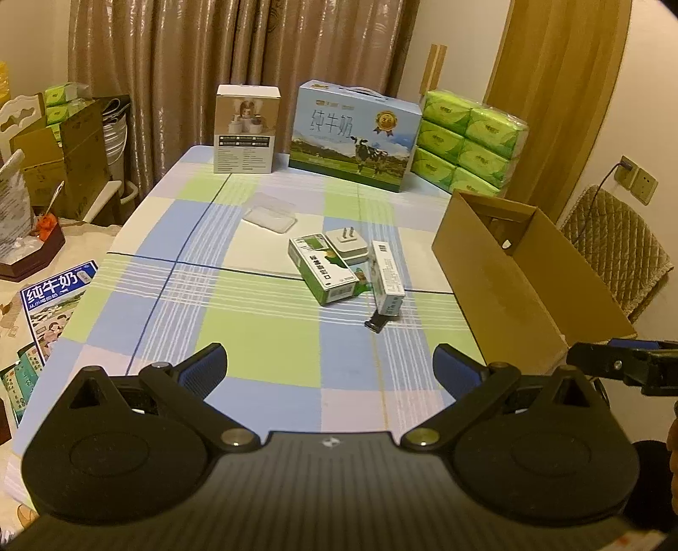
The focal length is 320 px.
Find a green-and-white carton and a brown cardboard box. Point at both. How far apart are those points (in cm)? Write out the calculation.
Green-and-white carton: at (330, 280), depth ≈ 41.1 cm
Brown cardboard box: at (530, 297), depth ≈ 30.5 cm
Offset in the image plane ≈ 22.5 cm
Depth offset = 41.1 - 30.5 = 10.6 cm
Distance = √(offset in the image plane² + depth offset²) = √(22.5² + 10.6²) = 24.9 cm
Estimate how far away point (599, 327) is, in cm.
36.0
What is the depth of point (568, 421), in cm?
5.3
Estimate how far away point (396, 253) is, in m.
0.534
